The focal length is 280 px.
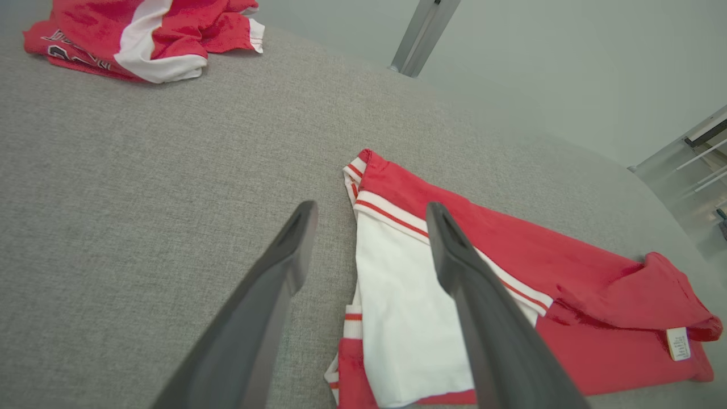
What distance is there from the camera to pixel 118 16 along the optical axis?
0.736 ft

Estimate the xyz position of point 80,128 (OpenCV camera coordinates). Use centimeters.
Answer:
(-19.7, -4.6, 18.4)

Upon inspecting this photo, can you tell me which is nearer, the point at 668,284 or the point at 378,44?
the point at 668,284

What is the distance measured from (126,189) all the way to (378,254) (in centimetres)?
16.9

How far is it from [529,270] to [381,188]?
15.2 centimetres

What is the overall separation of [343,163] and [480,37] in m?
0.61

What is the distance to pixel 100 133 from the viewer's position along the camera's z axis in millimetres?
187

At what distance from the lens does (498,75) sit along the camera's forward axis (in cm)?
71.9

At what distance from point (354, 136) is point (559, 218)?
0.26m

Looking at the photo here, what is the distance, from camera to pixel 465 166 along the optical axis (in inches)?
12.16

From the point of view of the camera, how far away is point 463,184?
28.7 centimetres

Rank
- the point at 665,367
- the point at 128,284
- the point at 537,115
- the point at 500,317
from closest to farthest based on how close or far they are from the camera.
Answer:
the point at 500,317, the point at 128,284, the point at 665,367, the point at 537,115

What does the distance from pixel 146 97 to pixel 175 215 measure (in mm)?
115

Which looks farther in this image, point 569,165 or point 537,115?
point 537,115

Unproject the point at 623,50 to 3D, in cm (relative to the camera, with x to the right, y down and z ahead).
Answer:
(65.6, -36.4, 66.2)

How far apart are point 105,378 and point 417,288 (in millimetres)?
174

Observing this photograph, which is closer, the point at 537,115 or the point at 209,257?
the point at 209,257

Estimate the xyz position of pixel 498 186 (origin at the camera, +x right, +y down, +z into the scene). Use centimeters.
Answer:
(15.2, -1.0, 30.9)

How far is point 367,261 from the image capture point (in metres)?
0.19

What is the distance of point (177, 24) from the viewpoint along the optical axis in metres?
0.25

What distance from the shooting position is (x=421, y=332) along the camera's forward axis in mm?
165

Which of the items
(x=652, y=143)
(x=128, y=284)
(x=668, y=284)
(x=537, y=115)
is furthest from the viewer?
(x=652, y=143)

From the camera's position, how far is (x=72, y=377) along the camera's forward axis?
0.12 meters
